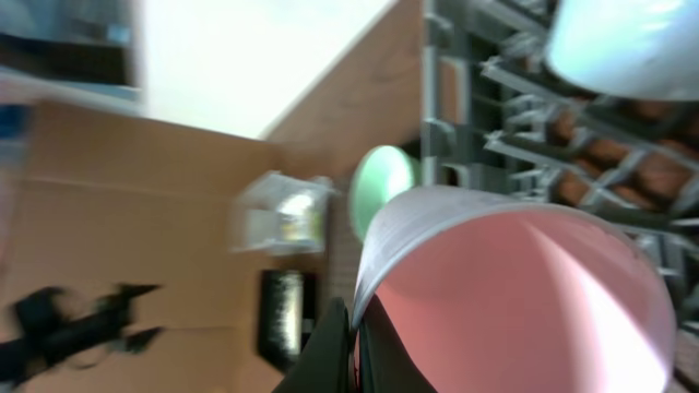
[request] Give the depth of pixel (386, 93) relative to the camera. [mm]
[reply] 532 millimeters
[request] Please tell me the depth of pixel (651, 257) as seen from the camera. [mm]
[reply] 211 millimeters
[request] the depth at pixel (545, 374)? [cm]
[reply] 12.3 centimeters
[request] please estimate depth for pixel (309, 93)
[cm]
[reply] 82.7 centimeters
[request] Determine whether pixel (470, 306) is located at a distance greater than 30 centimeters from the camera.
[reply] No
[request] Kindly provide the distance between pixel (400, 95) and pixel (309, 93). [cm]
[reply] 37.8 centimeters
